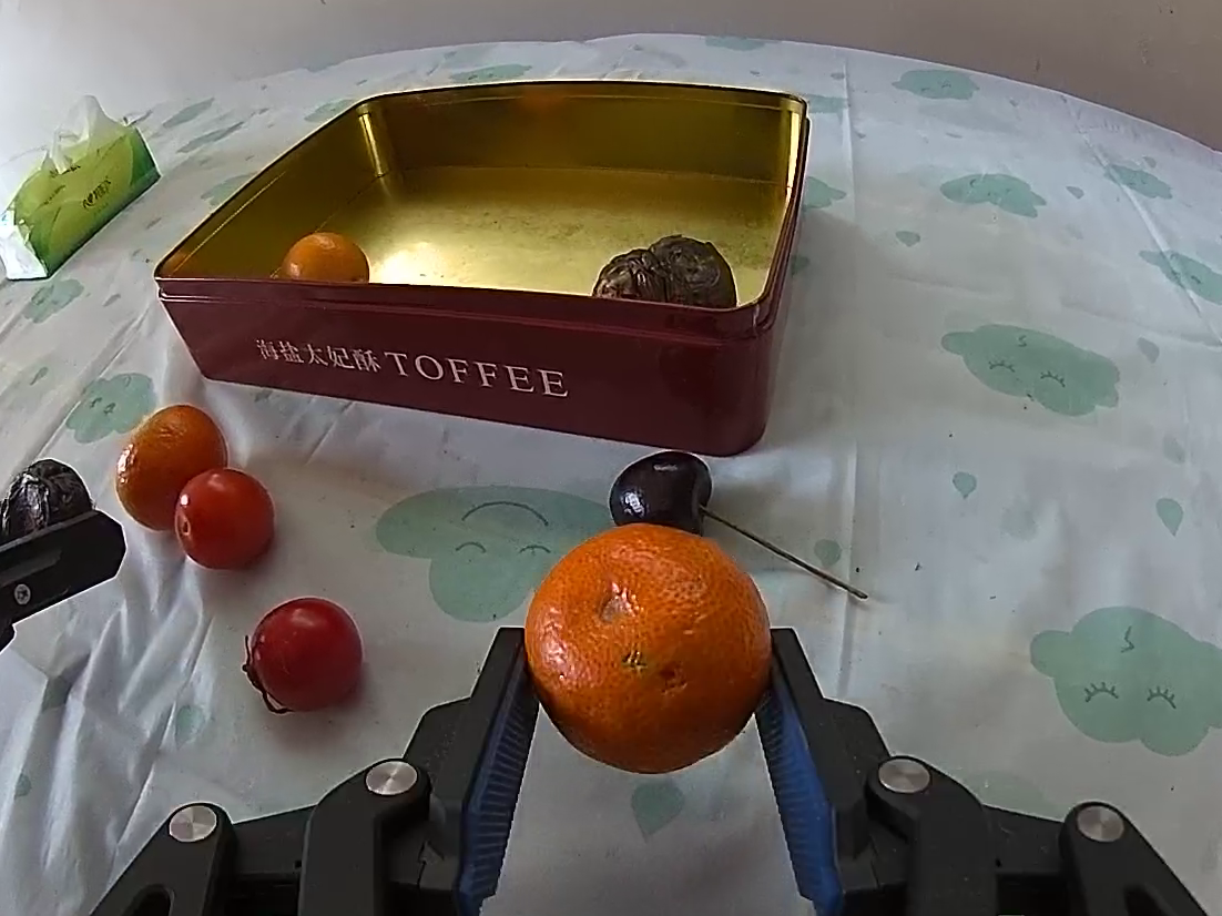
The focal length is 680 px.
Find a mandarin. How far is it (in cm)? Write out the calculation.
Location: (644, 629)
Edge pixels: (593, 538), (706, 755)
Apparent size = sqrt((706 - 593)**2 + (755 - 538)**2) = 245 px
Actual size ~ 3.9 cm
Depth = focal length * actual size / apparent size = 680 * 3.9 / 245 = 10.8 cm
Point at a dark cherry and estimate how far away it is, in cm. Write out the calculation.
Location: (662, 488)
Edge pixels: (614, 484), (710, 495)
Apparent size = sqrt((710 - 614)**2 + (495 - 484)**2) = 97 px
Actual size ~ 2.5 cm
Depth = focal length * actual size / apparent size = 680 * 2.5 / 97 = 17.5 cm
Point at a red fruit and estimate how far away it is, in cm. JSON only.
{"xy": [305, 653], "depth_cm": 14.1}
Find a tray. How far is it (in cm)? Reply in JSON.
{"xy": [484, 203], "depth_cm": 31.0}
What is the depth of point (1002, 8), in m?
0.468
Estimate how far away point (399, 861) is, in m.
0.065
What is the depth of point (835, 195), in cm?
30.4
